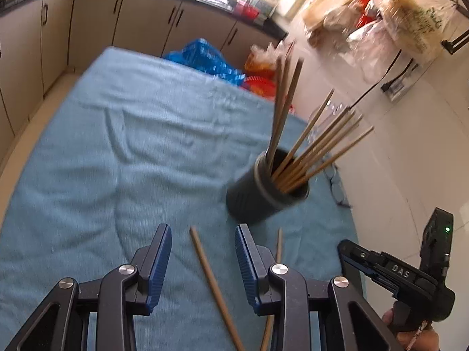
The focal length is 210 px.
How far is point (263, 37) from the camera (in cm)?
112.6
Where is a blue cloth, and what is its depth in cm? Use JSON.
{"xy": [147, 142], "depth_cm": 31.1}
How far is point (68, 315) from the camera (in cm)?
4.7
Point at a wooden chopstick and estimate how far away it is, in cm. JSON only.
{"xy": [208, 272], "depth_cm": 24.1}
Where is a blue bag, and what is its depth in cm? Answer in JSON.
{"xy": [198, 55], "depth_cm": 77.1}
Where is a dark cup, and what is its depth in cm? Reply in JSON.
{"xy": [253, 198], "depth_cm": 26.2}
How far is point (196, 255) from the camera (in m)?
0.25
